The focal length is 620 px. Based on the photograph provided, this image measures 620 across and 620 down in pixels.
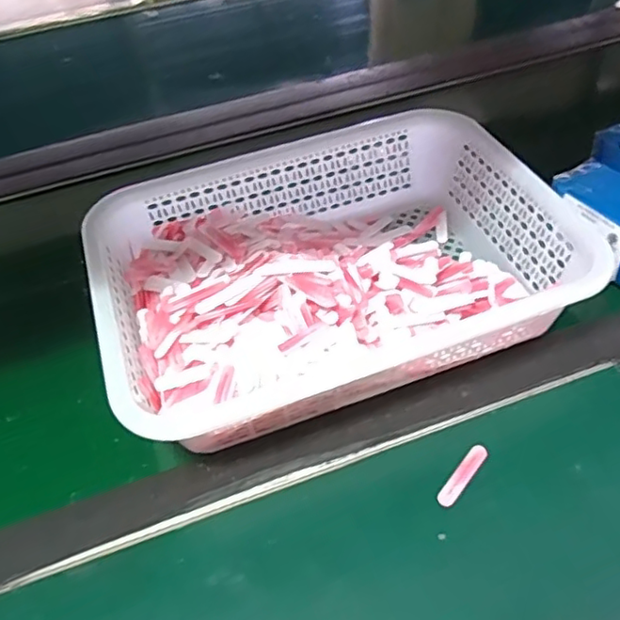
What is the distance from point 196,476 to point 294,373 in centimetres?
9.8

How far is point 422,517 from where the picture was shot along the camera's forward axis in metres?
0.40

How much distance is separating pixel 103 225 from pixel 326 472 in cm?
27.4

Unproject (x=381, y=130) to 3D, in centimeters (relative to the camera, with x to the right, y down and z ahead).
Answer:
(6.7, -16.9, 57.7)

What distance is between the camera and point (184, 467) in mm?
436

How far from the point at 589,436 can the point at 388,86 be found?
1.847 feet

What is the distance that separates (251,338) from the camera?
1.461 ft

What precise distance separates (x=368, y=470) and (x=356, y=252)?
8.30 inches

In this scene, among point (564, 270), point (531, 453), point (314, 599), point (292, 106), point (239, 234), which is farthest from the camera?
point (292, 106)

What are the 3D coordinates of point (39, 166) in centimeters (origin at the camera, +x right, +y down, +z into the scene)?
(-32.4, -17.1, 73.6)

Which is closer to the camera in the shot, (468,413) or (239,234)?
(468,413)

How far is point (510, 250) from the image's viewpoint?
53.0cm

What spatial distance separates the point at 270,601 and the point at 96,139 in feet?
1.99

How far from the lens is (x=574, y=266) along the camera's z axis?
46.4 centimetres

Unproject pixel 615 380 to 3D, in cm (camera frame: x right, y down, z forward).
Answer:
(22.4, 5.2, 45.1)

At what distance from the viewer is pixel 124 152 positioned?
2.548 ft

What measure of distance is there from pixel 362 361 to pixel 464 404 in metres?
0.08

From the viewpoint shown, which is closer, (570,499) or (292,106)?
(570,499)

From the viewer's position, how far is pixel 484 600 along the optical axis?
0.36 metres

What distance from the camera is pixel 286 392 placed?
1.379ft

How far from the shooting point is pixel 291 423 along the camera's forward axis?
44.2 centimetres

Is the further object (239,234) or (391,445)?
(239,234)

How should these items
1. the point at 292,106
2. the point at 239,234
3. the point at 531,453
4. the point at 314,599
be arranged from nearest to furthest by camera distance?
the point at 314,599
the point at 531,453
the point at 239,234
the point at 292,106
